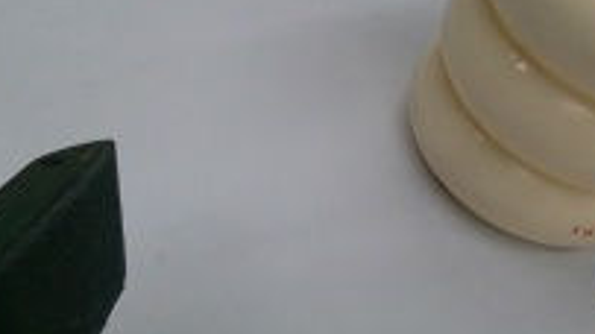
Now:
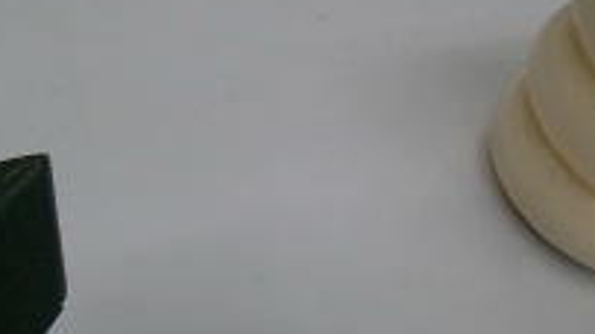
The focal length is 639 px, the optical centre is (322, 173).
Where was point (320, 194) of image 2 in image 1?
[232, 170]
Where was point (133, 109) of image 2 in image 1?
[25, 87]
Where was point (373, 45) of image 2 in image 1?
[289, 10]
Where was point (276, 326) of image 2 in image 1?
[184, 312]
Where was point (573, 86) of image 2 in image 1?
[484, 46]
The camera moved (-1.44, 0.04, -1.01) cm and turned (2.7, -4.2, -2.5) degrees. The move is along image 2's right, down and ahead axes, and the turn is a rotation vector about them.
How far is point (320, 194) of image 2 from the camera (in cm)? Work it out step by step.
Same point in image 1: (232, 170)
Lens distortion: small
With the camera's turn undone = (232, 170) rotated by (-2.7, 4.2, 2.5) degrees = (279, 197)
Shift in x = 279 - 320 = -41 px
Pixels from centre = 279 - 322 = -43 px
Depth = (focal length * move right - pixels from centre * move ahead) / shift = (639 * (-1.44) - (-43) * (-1.01)) / (-41) = (-920.16 - 43.43) / (-41) = -963.59 / (-41) = 23.5 cm
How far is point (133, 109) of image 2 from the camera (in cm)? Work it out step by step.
Same point in image 1: (25, 87)
Lens distortion: small
With the camera's turn undone = (25, 87) rotated by (-2.7, 4.2, 2.5) degrees = (85, 108)
Shift in x = 85 - 133 = -48 px
Pixels from centre = 85 - 322 = -237 px
Depth = (focal length * move right - pixels from centre * move ahead) / shift = (639 * (-1.44) - (-237) * (-1.01)) / (-48) = (-920.16 - 239.37) / (-48) = -1159.53 / (-48) = 24.2 cm
